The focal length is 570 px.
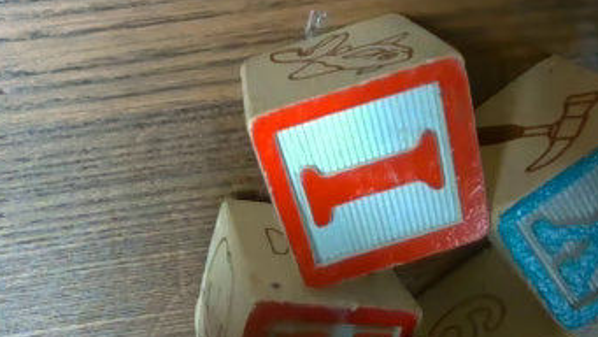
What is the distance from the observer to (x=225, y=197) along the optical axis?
0.11 m

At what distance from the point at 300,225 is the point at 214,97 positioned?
0.04 metres

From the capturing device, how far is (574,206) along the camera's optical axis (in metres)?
0.09

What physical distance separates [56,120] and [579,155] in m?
0.09

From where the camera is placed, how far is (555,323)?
101mm

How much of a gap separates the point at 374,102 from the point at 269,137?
0.01 metres

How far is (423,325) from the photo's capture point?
121mm

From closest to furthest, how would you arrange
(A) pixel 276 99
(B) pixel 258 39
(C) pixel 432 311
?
(A) pixel 276 99 < (B) pixel 258 39 < (C) pixel 432 311

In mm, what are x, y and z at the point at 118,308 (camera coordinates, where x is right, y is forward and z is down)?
(-39, 121, 30)

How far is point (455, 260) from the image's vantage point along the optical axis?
0.12 m

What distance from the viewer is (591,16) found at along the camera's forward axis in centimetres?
10.6

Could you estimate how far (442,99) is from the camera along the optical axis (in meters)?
0.08

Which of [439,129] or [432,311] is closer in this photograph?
[439,129]

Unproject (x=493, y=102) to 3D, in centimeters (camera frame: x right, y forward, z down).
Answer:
(3.6, 10.7, -1.2)

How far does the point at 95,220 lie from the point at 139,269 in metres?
0.01

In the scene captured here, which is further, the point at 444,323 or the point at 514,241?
the point at 444,323

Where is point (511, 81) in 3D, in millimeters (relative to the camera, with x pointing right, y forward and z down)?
(40, 110, -17)

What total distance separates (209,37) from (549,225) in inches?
2.51

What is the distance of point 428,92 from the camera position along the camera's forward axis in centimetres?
7.5

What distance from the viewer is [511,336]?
105 mm

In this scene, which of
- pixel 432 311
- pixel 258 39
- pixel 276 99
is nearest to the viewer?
pixel 276 99

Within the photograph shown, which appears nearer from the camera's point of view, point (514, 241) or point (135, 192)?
point (514, 241)
